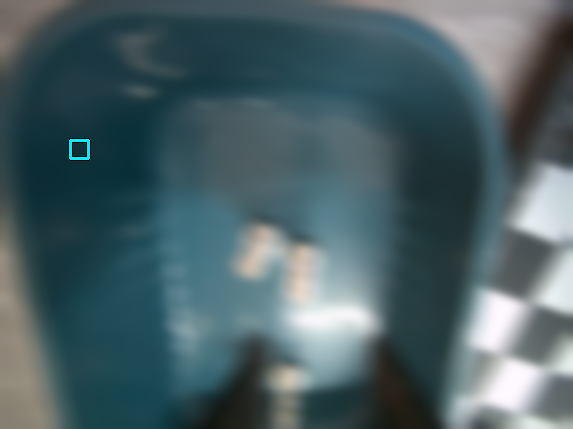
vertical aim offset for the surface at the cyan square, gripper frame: up: 6.6cm
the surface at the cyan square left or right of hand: left
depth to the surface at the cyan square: 9.2cm
